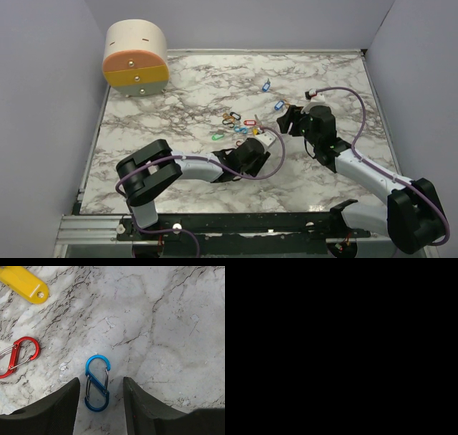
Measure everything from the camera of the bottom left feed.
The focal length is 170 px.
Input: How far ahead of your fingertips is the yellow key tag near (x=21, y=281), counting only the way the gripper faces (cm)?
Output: 6.5 centimetres
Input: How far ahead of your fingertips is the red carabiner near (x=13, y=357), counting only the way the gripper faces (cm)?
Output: 1.5 centimetres
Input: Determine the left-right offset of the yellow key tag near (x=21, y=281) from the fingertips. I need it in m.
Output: left 0.069 metres
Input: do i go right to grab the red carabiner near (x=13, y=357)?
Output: nope
